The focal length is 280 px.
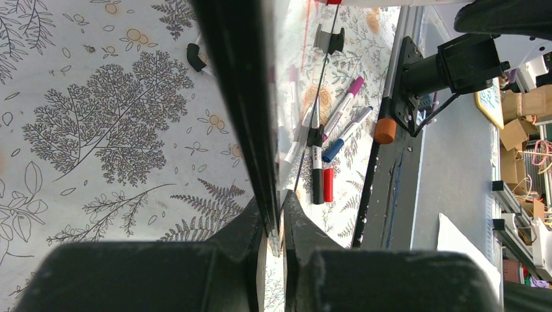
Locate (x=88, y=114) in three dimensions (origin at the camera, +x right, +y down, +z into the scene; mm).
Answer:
(-138, -32, 202)

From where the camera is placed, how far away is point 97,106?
0.207 metres

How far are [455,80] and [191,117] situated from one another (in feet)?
1.343

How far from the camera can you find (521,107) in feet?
8.640

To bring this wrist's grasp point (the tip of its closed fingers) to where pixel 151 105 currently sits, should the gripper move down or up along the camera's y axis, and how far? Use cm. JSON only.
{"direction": "up", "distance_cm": 6.3}

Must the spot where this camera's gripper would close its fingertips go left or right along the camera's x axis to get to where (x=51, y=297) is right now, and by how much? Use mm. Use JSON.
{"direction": "left", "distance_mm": 23}

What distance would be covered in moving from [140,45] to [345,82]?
0.909 feet

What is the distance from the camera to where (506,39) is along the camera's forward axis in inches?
14.71

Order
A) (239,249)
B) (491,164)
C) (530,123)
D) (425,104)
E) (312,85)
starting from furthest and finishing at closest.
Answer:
(530,123), (491,164), (425,104), (312,85), (239,249)

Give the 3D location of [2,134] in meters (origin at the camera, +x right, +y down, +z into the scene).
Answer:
(-0.172, -0.015, 0.173)

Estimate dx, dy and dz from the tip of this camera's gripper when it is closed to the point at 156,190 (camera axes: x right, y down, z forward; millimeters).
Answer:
(-95, 6, 75)

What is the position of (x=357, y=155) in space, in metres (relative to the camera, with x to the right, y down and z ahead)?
(0.113, -0.006, 0.397)

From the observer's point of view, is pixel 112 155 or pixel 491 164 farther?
pixel 491 164

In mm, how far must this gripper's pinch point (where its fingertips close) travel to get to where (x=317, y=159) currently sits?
191

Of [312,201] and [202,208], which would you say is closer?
[202,208]

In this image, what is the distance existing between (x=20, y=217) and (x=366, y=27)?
502mm

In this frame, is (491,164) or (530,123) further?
(530,123)

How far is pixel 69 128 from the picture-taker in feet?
0.639

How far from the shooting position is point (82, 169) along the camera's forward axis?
196 mm

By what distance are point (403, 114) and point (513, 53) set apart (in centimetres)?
16.0

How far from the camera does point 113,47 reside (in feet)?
0.722

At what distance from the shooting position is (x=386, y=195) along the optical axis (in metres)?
0.425

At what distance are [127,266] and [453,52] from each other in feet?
1.685

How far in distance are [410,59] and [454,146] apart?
238 mm

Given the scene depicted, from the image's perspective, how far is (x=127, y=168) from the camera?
8.39 inches

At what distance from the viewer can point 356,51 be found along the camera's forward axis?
1.438 feet

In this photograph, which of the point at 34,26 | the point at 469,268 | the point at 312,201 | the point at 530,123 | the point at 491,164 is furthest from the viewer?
the point at 530,123
